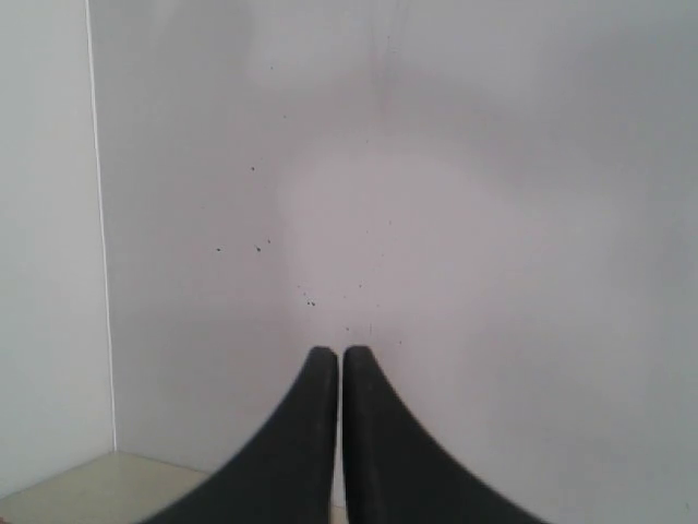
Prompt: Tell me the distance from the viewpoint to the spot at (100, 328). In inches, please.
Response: 44 inches

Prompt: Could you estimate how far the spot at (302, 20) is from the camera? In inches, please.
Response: 34 inches

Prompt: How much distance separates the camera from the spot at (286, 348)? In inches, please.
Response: 36 inches

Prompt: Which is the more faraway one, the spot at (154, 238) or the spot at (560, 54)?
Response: the spot at (154, 238)

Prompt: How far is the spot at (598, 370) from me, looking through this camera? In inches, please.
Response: 26 inches

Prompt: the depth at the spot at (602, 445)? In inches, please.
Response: 26 inches

